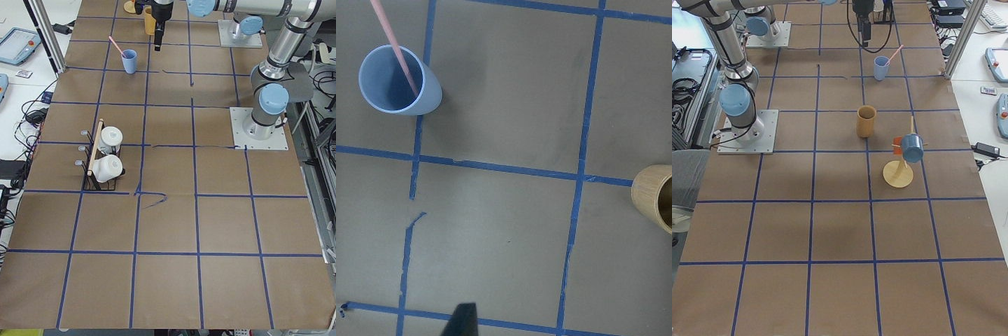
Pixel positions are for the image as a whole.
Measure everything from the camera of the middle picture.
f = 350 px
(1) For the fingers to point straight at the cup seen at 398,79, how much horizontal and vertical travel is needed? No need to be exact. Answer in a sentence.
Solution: That's 23 centimeters to the left and 16 centimeters up.
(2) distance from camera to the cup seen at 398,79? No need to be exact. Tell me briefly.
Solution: Around 48 centimeters.
